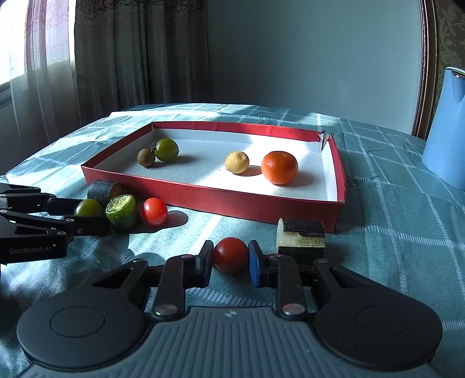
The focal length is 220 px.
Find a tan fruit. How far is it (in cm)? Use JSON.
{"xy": [236, 163], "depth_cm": 26.2}
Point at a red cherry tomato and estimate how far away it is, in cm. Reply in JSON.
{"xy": [231, 251], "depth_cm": 13.0}
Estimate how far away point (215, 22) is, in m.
1.039
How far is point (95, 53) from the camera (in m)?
0.715
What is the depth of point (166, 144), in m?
0.292
